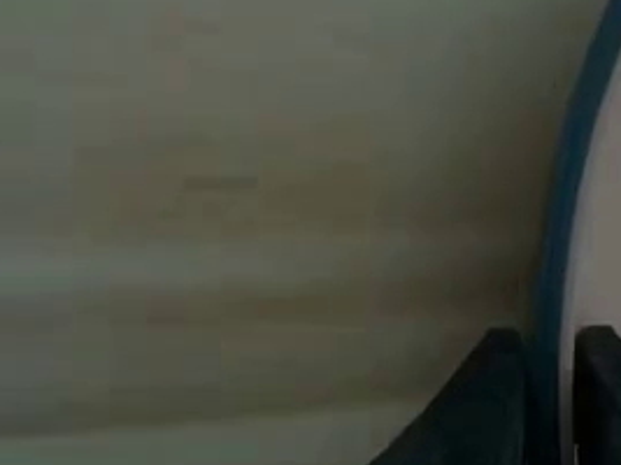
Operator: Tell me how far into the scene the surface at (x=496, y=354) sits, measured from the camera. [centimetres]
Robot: I'd estimate 9.1 centimetres.
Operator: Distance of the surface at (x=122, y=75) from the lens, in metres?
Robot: Looks like 0.104 metres.
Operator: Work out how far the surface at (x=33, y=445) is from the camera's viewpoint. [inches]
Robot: Estimated at 4.2 inches.
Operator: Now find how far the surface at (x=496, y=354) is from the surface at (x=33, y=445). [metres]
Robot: Just about 0.061 metres.
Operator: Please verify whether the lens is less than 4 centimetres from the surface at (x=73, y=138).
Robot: No
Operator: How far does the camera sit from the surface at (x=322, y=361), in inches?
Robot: The surface at (x=322, y=361) sits about 4.3 inches away.
